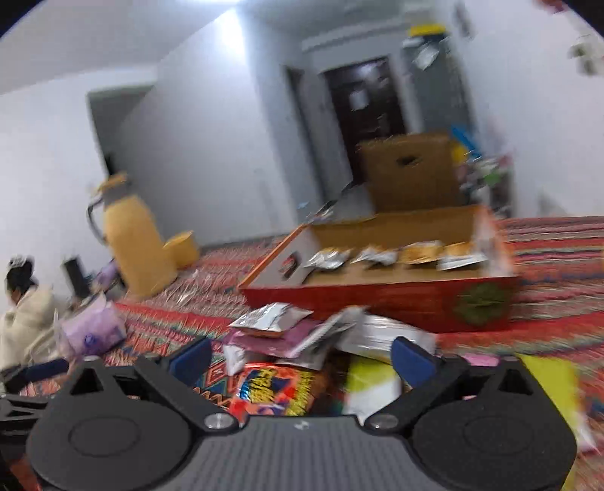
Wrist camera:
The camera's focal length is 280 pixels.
which one closer to camera, the point at (393,99) or the point at (267,167)?
The point at (267,167).
What depth would a depth sensor at the camera report for the point at (151,113)?
287 cm.
Between the point at (78,216) and the point at (307,88), what's closest to the camera?
The point at (78,216).
